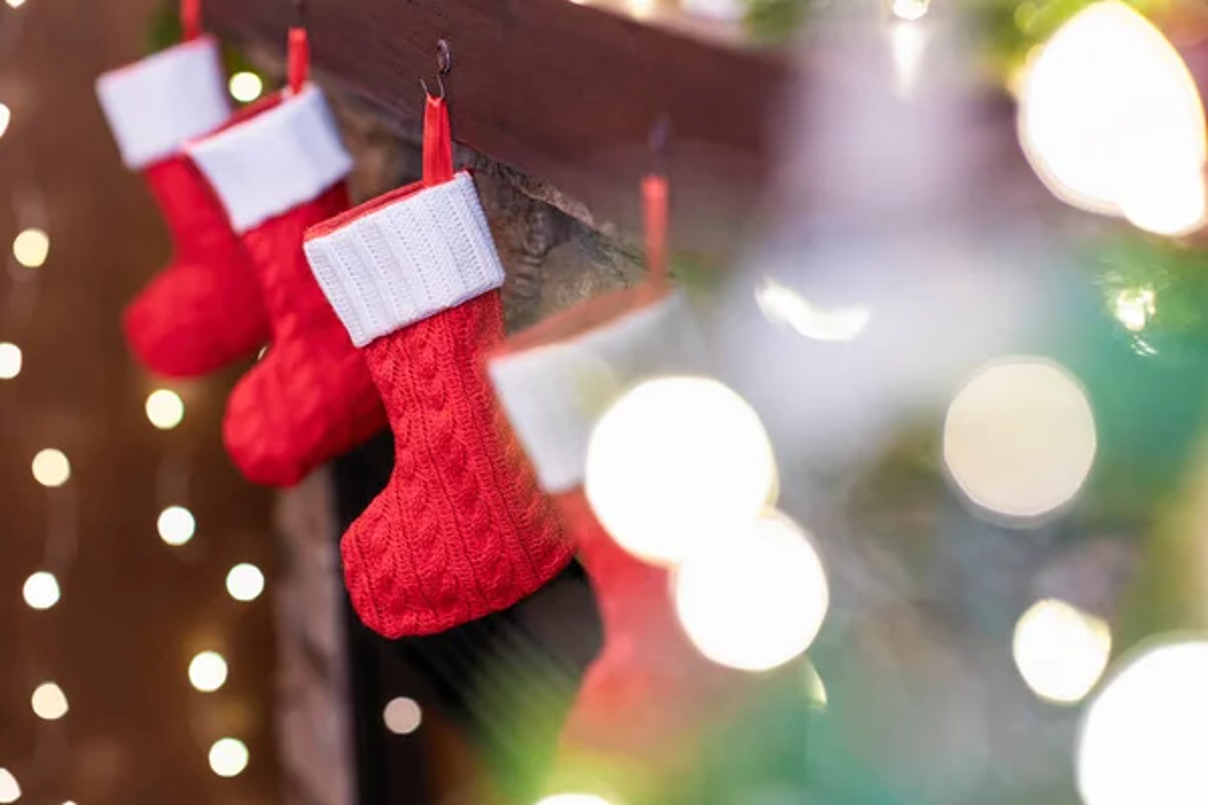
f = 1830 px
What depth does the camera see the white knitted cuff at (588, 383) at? roughly 710 millimetres
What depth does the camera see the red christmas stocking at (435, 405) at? roughly 805 millimetres
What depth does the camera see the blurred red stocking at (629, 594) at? roughly 728 millimetres
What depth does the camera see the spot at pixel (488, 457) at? roughly 808 millimetres
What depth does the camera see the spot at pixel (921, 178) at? roughly 621 millimetres
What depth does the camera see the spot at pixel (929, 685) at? roughly 721 millimetres
